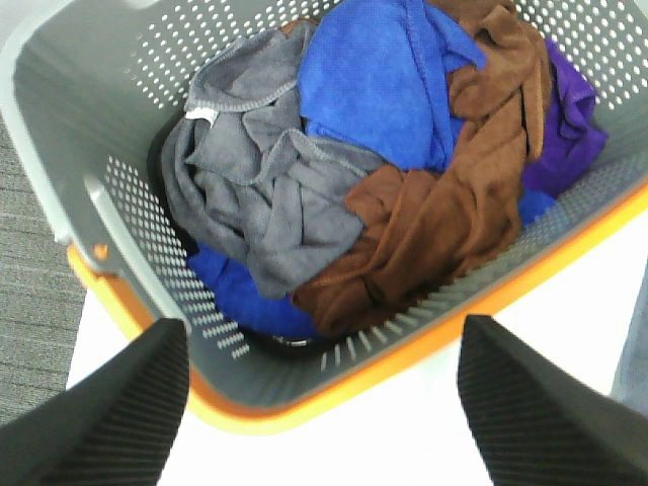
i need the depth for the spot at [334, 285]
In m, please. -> Around 0.358 meters.
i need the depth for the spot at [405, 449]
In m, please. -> Around 0.410 meters.
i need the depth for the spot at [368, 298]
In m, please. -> Around 0.360 meters.
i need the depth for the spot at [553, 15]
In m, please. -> Around 0.395 meters.
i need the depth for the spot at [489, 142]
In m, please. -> Around 0.380 meters.
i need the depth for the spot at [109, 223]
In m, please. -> Around 0.294 meters.
